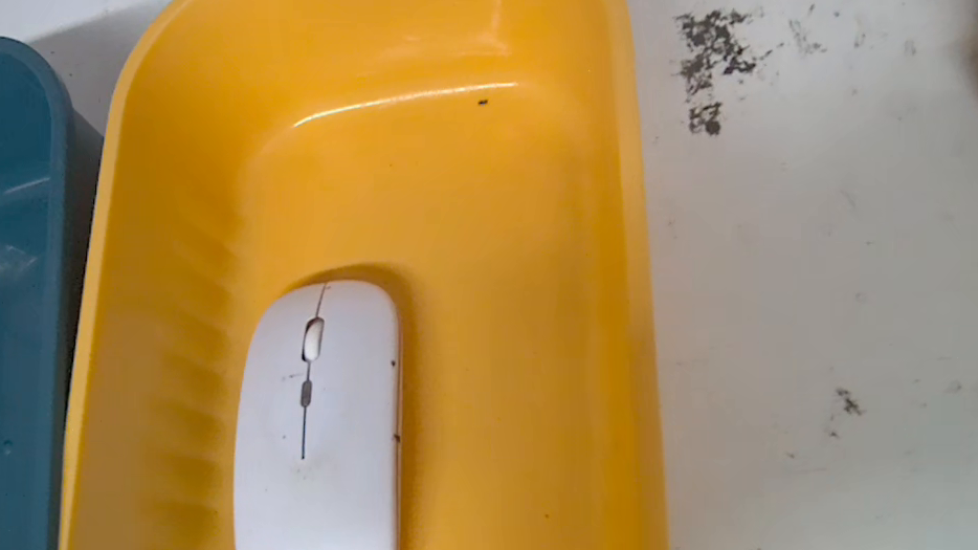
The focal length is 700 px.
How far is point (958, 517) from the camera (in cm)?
20.2
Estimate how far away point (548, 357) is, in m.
0.237
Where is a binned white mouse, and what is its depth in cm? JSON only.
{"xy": [316, 452], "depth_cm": 22.1}
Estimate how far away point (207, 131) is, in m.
0.252
